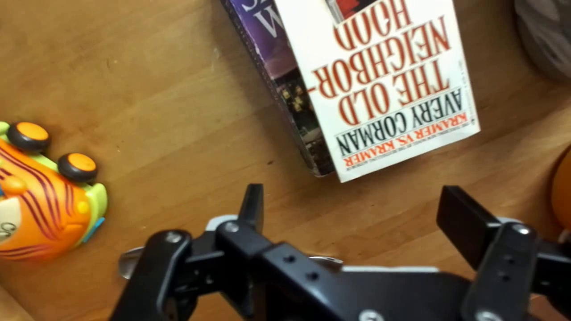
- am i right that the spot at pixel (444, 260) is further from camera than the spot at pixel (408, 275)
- Yes
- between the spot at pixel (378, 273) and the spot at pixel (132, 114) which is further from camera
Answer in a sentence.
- The spot at pixel (132, 114) is the farther one.
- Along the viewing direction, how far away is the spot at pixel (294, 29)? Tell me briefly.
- Around 208 millimeters.
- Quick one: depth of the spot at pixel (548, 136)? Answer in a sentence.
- The camera is 285 millimeters from the spot at pixel (548, 136).
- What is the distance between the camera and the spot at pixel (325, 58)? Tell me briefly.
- About 214 millimeters from the camera.
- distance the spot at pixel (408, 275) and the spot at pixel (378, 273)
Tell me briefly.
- Straight line: 8 millimeters.
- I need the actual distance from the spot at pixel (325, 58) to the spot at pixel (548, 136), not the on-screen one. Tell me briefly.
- 219 millimeters
